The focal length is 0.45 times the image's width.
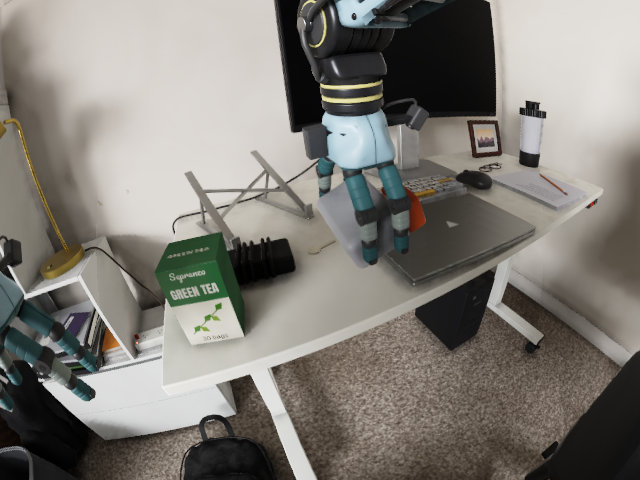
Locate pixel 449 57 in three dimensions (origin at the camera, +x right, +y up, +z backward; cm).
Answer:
(36.5, 51.4, -63.0)

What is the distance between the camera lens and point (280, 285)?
399 mm

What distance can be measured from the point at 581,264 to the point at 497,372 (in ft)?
2.079

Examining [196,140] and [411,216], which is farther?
[196,140]

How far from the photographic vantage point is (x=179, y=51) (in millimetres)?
586

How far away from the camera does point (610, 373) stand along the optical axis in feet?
2.252

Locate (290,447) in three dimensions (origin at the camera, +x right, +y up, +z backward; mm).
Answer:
(-90, -636, -710)

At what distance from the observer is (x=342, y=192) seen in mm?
354

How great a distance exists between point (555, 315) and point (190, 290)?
1.598 m

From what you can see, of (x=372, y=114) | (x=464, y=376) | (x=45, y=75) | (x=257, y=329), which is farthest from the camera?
(x=464, y=376)

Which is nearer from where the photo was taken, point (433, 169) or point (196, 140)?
point (196, 140)

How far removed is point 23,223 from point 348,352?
1.269 m

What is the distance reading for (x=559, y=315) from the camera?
1.048 m

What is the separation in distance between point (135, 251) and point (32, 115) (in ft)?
1.828

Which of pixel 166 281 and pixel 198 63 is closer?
pixel 166 281

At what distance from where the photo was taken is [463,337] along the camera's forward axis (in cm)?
103.9

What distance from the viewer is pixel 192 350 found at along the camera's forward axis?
0.300 m

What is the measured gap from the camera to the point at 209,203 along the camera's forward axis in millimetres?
527

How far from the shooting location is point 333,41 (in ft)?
0.609

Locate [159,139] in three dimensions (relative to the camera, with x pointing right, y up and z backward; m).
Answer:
(-0.446, 0.279, -0.672)

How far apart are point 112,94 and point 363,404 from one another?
50.68 inches

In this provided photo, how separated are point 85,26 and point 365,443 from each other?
153.9cm

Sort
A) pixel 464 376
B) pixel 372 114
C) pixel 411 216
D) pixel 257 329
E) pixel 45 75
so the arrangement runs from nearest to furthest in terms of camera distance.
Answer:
pixel 372 114, pixel 411 216, pixel 257 329, pixel 45 75, pixel 464 376
